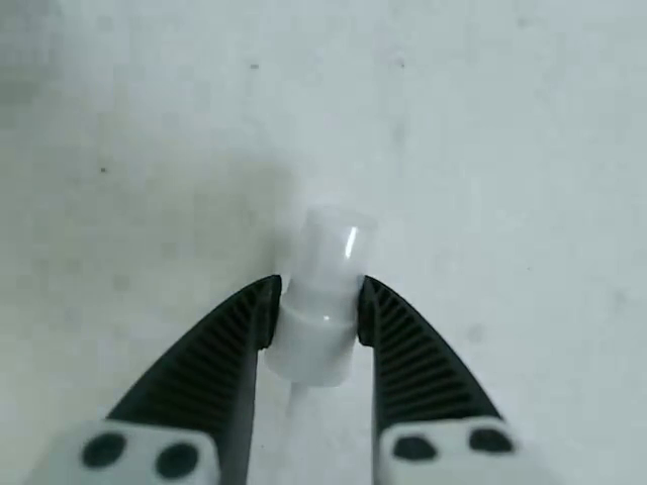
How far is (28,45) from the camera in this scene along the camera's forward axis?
131 mm

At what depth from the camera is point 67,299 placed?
5.92 inches

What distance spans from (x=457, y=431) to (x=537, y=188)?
4.23 inches

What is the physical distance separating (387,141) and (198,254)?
0.237ft

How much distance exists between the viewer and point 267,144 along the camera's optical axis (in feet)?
0.476

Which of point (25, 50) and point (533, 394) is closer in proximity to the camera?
point (25, 50)

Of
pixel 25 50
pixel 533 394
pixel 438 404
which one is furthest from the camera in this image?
pixel 533 394

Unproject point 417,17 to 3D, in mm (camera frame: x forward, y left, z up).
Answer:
(141, -26, 69)

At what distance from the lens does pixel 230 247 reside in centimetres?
15.1

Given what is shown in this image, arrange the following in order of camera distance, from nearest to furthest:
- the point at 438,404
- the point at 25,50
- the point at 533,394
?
the point at 438,404, the point at 25,50, the point at 533,394

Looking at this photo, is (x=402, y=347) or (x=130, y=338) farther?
(x=130, y=338)

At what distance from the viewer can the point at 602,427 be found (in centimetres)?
19.1

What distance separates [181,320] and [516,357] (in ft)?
0.409

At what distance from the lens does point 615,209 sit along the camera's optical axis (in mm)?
164

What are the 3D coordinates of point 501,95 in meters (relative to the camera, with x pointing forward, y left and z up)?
(0.150, -0.055, 0.048)

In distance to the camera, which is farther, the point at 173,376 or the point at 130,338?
the point at 130,338

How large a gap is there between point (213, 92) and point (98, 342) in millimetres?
92

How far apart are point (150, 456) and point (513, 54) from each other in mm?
148

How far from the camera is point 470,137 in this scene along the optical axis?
5.97 inches

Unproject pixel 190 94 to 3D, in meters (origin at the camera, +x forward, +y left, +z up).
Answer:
(0.139, 0.043, 0.045)

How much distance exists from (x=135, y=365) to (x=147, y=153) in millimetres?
73

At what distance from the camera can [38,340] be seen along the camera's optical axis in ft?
0.500

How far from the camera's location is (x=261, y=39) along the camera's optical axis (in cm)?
13.8
